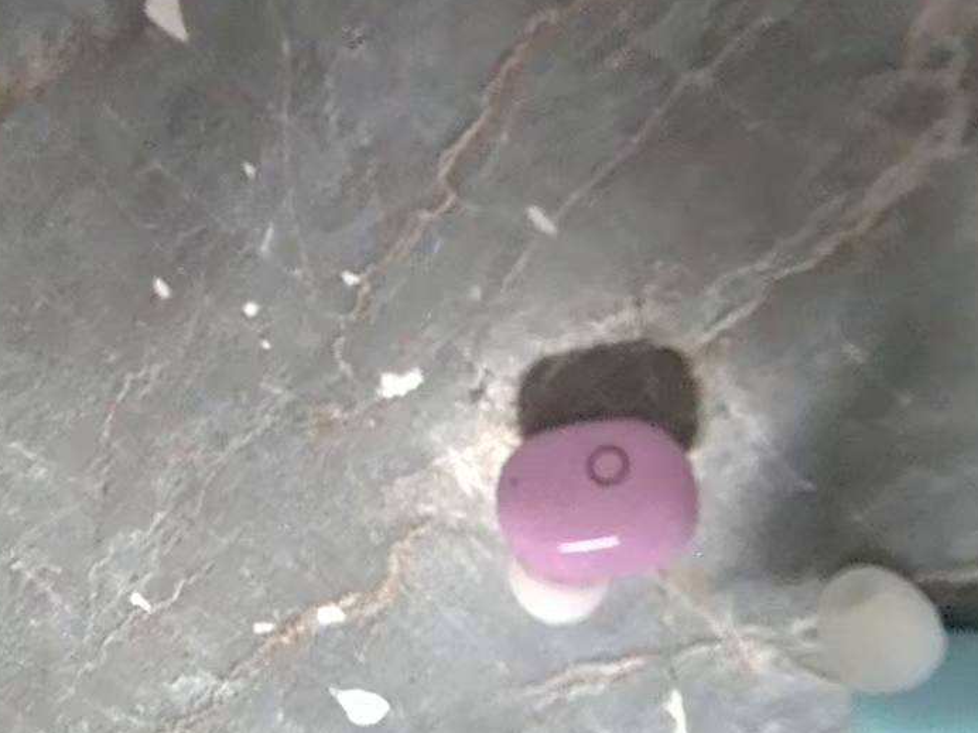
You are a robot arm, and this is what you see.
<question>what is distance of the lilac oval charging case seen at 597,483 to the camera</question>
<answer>9.9 centimeters from the camera.</answer>
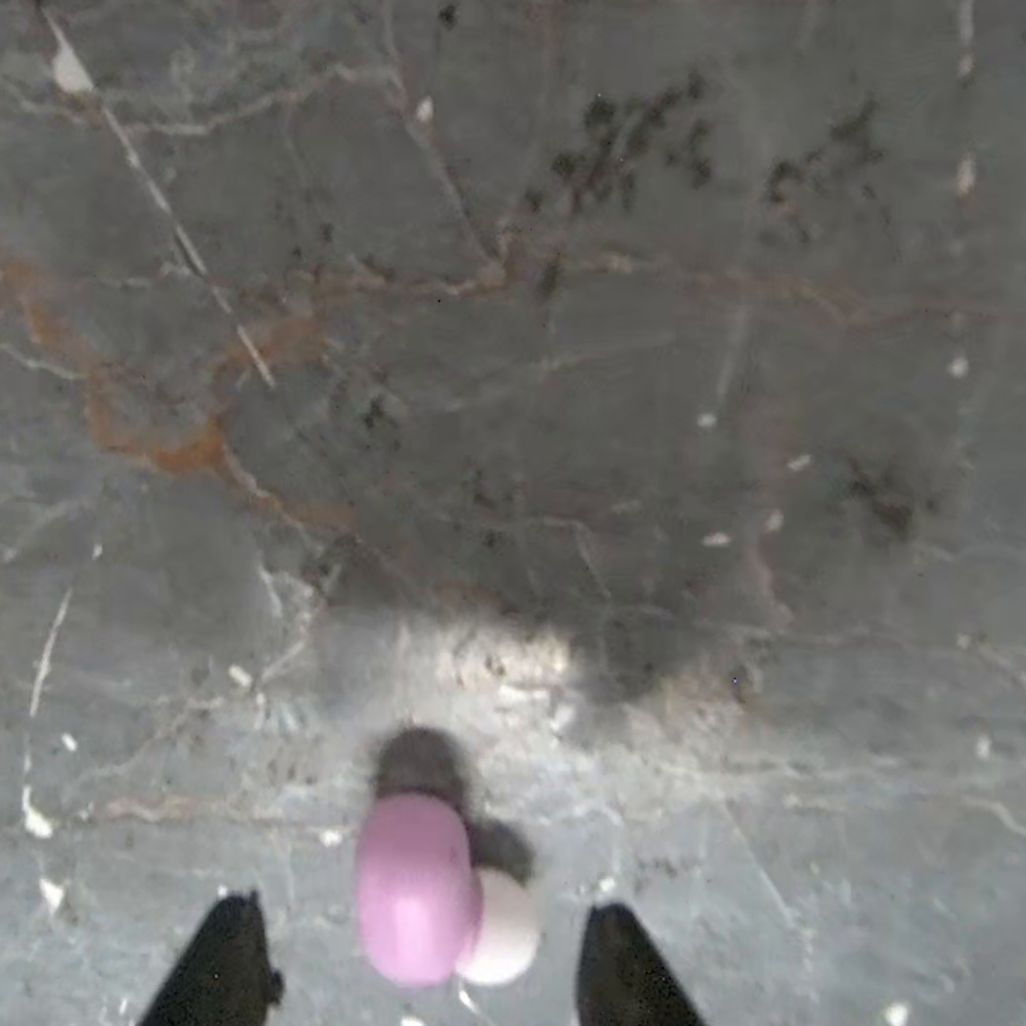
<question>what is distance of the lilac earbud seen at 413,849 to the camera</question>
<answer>11.1 centimeters from the camera.</answer>
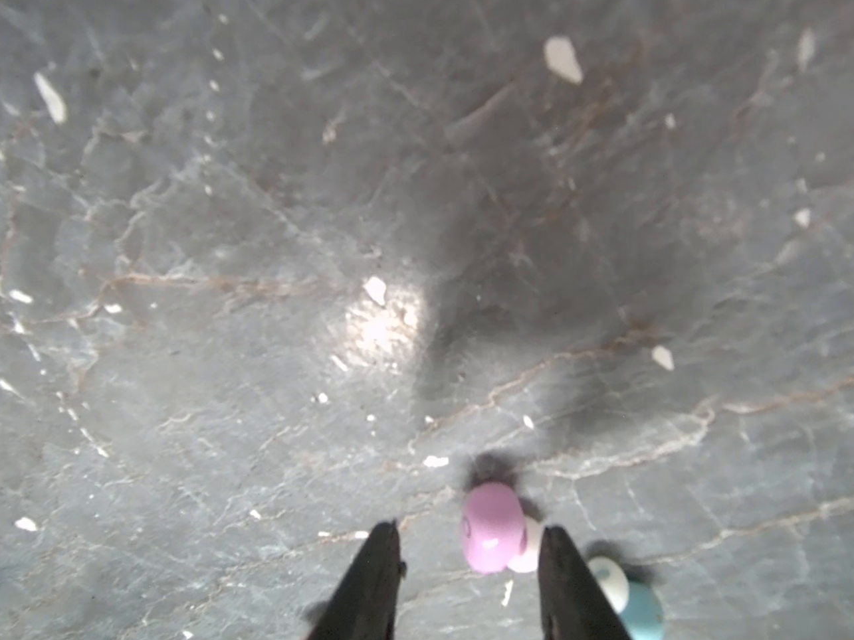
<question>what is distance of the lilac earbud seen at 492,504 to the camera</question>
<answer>10.8 centimeters from the camera.</answer>
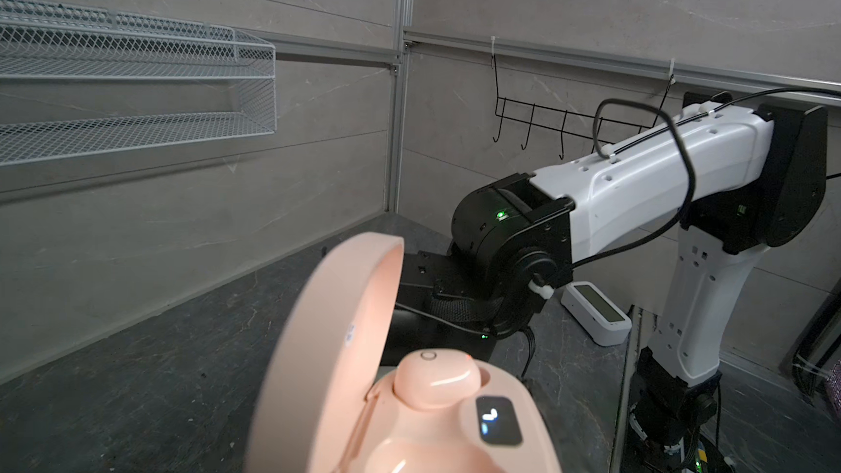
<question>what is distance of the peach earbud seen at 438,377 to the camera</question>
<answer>7.6 centimeters from the camera.</answer>
